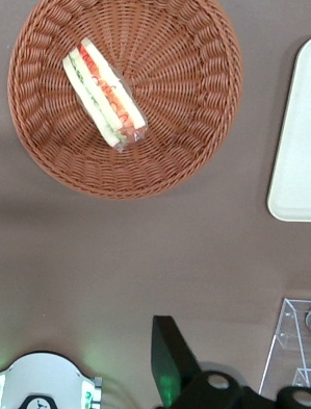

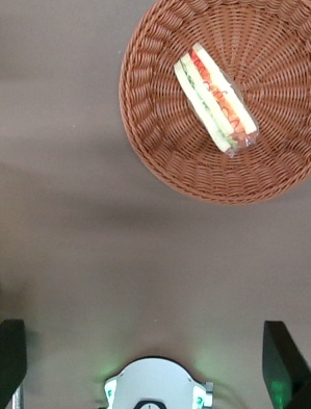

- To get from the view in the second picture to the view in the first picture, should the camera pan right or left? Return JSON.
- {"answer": "right"}
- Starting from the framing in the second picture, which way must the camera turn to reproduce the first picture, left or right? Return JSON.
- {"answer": "right"}
